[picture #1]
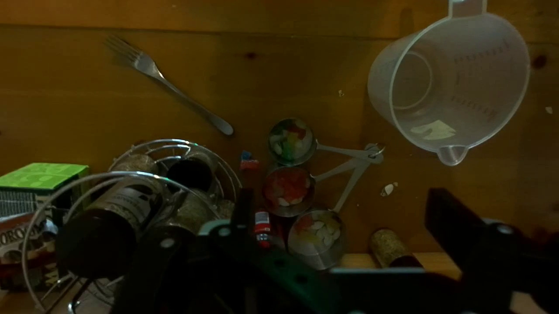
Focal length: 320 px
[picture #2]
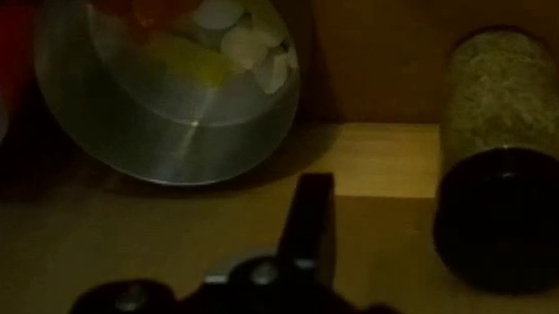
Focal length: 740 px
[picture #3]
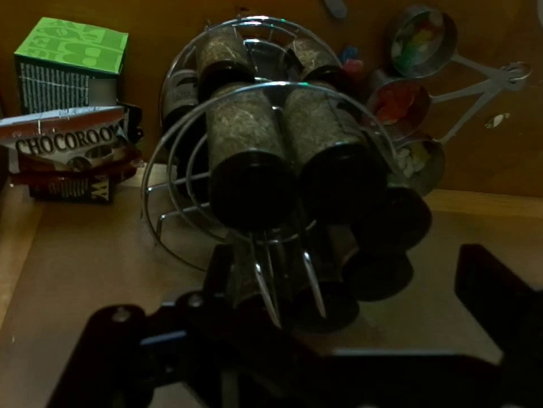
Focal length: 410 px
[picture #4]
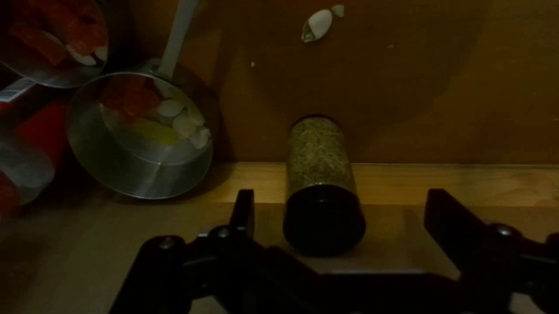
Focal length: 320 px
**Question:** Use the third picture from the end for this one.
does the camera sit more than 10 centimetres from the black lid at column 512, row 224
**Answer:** Yep.

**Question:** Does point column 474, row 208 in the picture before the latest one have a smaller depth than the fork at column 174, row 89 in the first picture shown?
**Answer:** Nope.

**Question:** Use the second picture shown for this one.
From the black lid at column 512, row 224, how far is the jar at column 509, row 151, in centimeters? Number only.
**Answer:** 2.2

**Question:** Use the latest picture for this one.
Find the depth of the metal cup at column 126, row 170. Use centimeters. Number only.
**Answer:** 22.9

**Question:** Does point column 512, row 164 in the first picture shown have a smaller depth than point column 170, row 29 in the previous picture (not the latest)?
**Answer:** Nope.

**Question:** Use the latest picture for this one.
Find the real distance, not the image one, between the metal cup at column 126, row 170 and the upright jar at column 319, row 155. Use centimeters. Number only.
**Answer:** 13.8

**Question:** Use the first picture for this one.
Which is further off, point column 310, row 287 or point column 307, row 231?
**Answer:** point column 307, row 231

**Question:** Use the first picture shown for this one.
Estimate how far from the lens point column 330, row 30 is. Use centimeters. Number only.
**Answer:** 40.6

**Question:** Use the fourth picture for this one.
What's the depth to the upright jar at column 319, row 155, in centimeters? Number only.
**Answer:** 21.1

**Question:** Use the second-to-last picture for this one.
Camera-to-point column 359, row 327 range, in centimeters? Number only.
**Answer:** 36.3

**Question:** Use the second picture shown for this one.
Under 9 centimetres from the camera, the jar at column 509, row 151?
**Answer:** Nope.

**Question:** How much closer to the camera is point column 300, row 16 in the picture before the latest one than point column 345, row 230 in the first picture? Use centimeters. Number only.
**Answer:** 7.0

